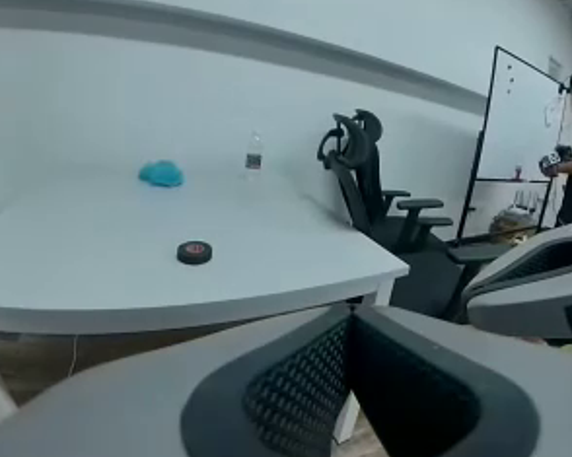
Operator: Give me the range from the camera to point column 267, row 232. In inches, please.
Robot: ~32.2 in.
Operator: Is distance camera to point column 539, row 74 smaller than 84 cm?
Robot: No.
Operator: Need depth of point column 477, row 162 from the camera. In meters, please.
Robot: ~1.568 m.
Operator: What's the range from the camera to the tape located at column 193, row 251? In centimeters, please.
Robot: ~63.2 cm.
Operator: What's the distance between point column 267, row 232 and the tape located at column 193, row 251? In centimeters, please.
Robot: ~23.8 cm.
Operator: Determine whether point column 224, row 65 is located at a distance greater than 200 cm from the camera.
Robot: No.
